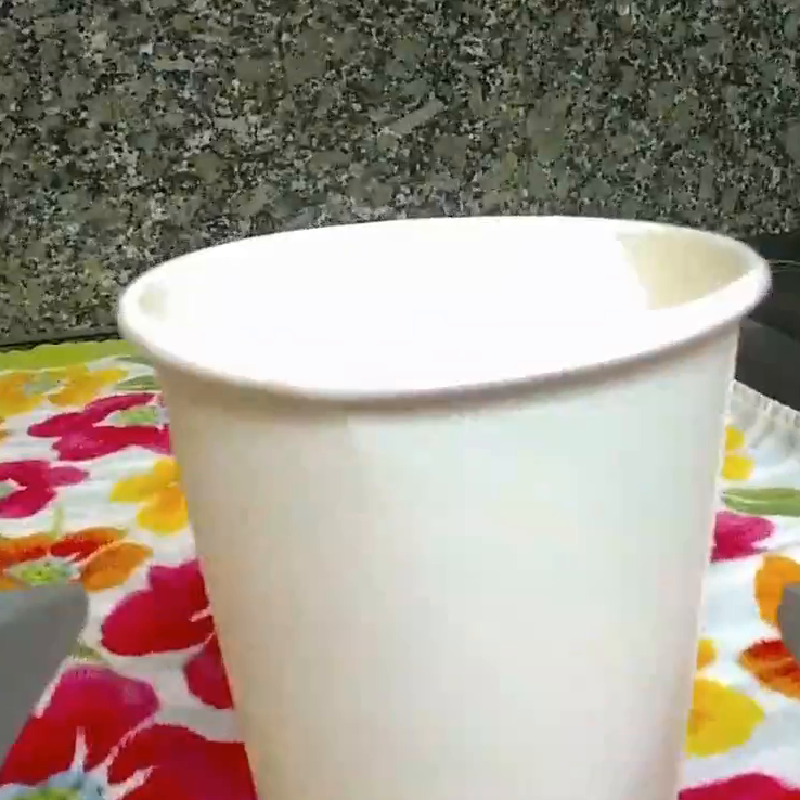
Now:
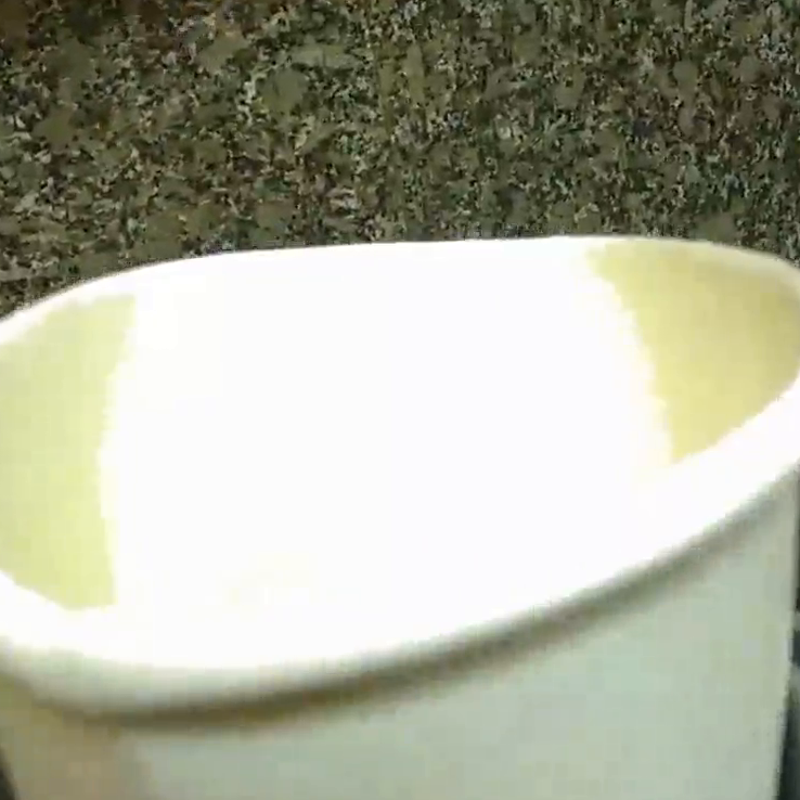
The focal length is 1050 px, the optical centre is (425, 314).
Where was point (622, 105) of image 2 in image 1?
[735, 3]
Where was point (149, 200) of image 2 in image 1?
[303, 19]
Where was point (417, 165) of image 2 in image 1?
[541, 27]
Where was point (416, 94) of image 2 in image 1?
out of view
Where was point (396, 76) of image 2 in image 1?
out of view
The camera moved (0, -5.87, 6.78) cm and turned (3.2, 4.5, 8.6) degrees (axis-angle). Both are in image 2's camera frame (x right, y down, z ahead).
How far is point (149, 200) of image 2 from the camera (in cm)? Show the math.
Same point in image 1: (303, 19)
Lens distortion: small
With the camera's turn undone = (303, 19) rotated by (-3.2, -4.5, -8.6) degrees = (182, 105)
Shift in y = 105 − 200 = -95 px
Pixels from centre = 105 − 314 = -209 px
Depth = (focal length × move down − pixels from centre × move ahead) / shift = (1050 × (-5.87) − (-209) × 6.78) / (-95) = (-6163.5 − (-1417.02)) / (-95) = -4746.48 / (-95) = 50.0 cm
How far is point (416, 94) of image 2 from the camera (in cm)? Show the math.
Same point in image 1: out of view, so can't triangulate
Depth by eye ≈ 53.2 cm
